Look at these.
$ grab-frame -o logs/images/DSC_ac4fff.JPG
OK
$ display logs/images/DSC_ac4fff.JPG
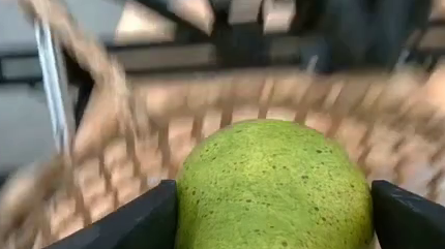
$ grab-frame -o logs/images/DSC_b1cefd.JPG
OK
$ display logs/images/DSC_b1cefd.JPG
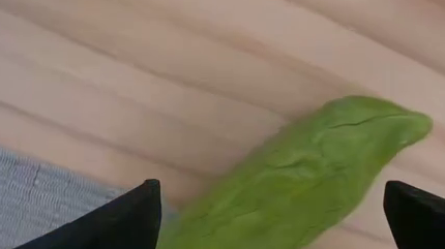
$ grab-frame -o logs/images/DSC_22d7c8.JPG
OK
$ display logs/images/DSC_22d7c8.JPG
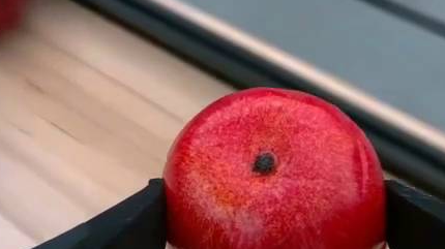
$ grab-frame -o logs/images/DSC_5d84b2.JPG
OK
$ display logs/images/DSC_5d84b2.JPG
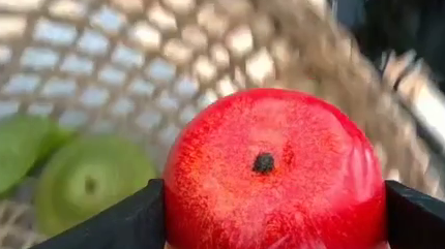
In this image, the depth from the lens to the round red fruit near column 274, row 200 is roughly 8.7cm.
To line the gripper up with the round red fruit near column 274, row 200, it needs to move 0.4cm left.
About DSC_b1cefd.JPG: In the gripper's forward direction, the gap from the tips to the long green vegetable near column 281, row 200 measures 2.9cm.
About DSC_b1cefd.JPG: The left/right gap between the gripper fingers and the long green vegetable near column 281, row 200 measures 0.3cm right.
